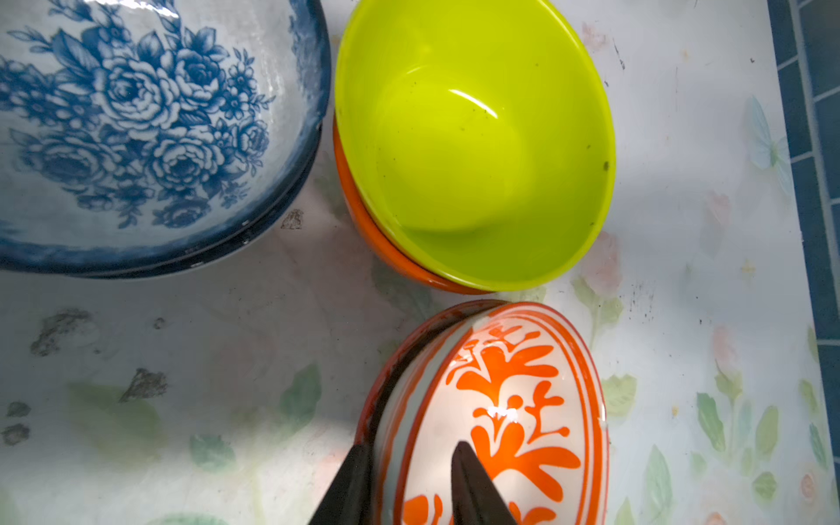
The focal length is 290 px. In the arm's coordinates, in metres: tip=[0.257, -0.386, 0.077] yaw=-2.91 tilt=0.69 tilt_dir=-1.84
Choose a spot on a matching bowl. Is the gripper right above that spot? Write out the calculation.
Matching bowl: at (499, 420)
Spot straight below the gripper: (365, 397)
Offset right in the image ≈ 0.055 m
Offset up in the image ≈ -0.006 m
Image right, in the arm's axes = (cos(yaw), sin(yaw)) = (cos(-2.91), sin(-2.91)) = (-0.973, -0.230)
Image up, in the arm's axes = (-sin(yaw), cos(yaw)) = (0.230, -0.973)
Move = offset right * image right + offset up * image up = 0.055 * (-0.973, -0.230) + (-0.006) * (0.230, -0.973) = (-0.055, -0.007) m
New position = tip + move = (0.257, -0.386) + (-0.055, -0.007) = (0.202, -0.393) m
Length of the move = sqrt((-0.055)^2 + (-0.007)^2) = 0.055 m
Lined up (within 0.02 m)? 0.055 >= 0.02, so no
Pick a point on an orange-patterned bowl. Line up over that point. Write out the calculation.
Orange-patterned bowl: at (513, 399)
Spot straight below the gripper: (365, 397)
Offset right in the image ≈ 0.061 m
Offset up in the image ≈ 0.003 m
Image right, in the arm's axes = (cos(yaw), sin(yaw)) = (cos(-2.91), sin(-2.91)) = (-0.973, -0.230)
Image up, in the arm's axes = (-sin(yaw), cos(yaw)) = (0.230, -0.973)
Move = offset right * image right + offset up * image up = 0.061 * (-0.973, -0.230) + 0.003 * (0.230, -0.973) = (-0.059, -0.017) m
New position = tip + move = (0.257, -0.386) + (-0.059, -0.017) = (0.198, -0.403) m
Length of the move = sqrt((-0.059)^2 + (-0.017)^2) = 0.061 m
Lined up to begin with (within 0.02 m)? 0.061 >= 0.02, so no
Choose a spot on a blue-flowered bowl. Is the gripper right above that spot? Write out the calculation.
Blue-flowered bowl: at (137, 113)
Spot straight below the gripper: (365, 397)
Offset right in the image ≈ -0.097 m
Offset up in the image ≈ 0.114 m
Image right, in the arm's axes = (cos(yaw), sin(yaw)) = (cos(-2.91), sin(-2.91)) = (-0.973, -0.230)
Image up, in the arm's axes = (-sin(yaw), cos(yaw)) = (0.230, -0.973)
Move = offset right * image right + offset up * image up = -0.097 * (-0.973, -0.230) + 0.114 * (0.230, -0.973) = (0.121, -0.089) m
New position = tip + move = (0.257, -0.386) + (0.121, -0.089) = (0.378, -0.475) m
Length of the move = sqrt(0.121^2 + (-0.089)^2) = 0.150 m
Lined up (within 0.02 m)? 0.150 >= 0.02, so no
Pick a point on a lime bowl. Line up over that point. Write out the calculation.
Lime bowl: at (473, 136)
Spot straight below the gripper: (365, 397)
Offset right in the image ≈ 0.042 m
Offset up in the image ≈ 0.122 m
Image right, in the arm's axes = (cos(yaw), sin(yaw)) = (cos(-2.91), sin(-2.91)) = (-0.973, -0.230)
Image up, in the arm's axes = (-sin(yaw), cos(yaw)) = (0.230, -0.973)
Move = offset right * image right + offset up * image up = 0.042 * (-0.973, -0.230) + 0.122 * (0.230, -0.973) = (-0.013, -0.128) m
New position = tip + move = (0.257, -0.386) + (-0.013, -0.128) = (0.244, -0.514) m
Length of the move = sqrt((-0.013)^2 + (-0.128)^2) = 0.129 m
Lined up to begin with (within 0.02 m)? 0.129 >= 0.02, so no
